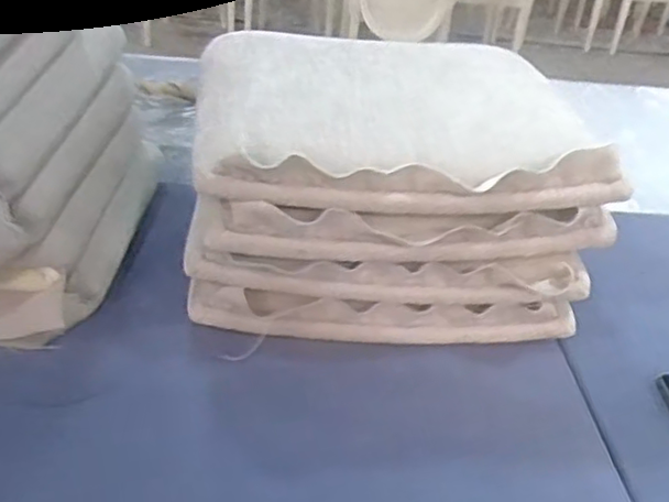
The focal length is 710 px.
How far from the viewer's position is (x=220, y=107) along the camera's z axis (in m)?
0.754

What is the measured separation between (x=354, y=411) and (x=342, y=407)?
13mm

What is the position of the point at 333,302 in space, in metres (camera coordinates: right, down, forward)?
(-0.001, 0.057, 0.788)

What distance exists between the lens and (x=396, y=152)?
70.0 cm

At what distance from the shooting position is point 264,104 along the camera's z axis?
0.751 meters

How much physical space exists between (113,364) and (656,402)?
0.602m

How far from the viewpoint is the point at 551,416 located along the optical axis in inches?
29.42

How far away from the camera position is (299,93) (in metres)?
0.783

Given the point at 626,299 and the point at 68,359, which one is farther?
the point at 626,299

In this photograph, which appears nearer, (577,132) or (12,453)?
(12,453)

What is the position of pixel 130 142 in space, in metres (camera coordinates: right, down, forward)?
(-0.299, -0.159, 1.032)

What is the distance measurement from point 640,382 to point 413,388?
286 millimetres

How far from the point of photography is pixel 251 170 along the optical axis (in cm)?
66.6

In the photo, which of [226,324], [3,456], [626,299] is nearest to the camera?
[3,456]

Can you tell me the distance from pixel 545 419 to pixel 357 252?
26.5 centimetres

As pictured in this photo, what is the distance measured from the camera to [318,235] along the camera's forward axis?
71.3cm

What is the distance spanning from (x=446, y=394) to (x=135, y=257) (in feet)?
1.542

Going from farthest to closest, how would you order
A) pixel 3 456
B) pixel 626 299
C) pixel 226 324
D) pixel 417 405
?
pixel 626 299 → pixel 226 324 → pixel 417 405 → pixel 3 456

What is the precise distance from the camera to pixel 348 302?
2.583 ft

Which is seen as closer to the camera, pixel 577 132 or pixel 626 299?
pixel 577 132

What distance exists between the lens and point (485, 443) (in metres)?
0.689

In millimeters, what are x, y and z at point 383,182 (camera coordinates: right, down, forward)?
(48, -68, 694)

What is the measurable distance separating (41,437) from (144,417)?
0.303 ft
